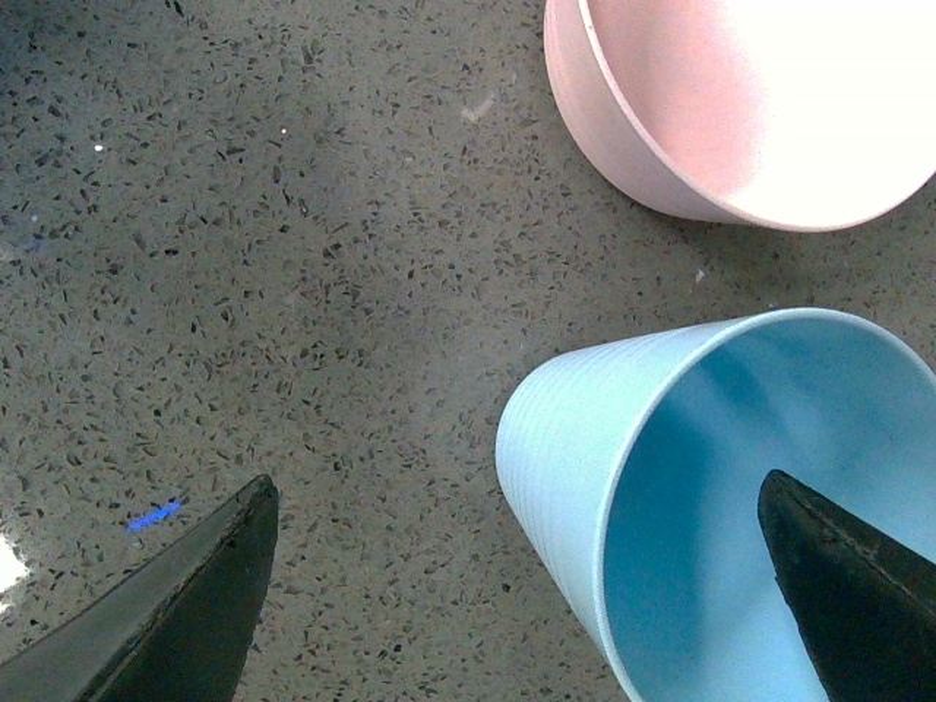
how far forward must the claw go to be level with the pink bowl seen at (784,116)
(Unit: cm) 11.7 centimetres
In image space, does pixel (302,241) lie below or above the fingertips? above
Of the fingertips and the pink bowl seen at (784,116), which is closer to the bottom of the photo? the fingertips
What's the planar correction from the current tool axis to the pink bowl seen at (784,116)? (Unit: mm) right: 90 millimetres, up: 45 millimetres
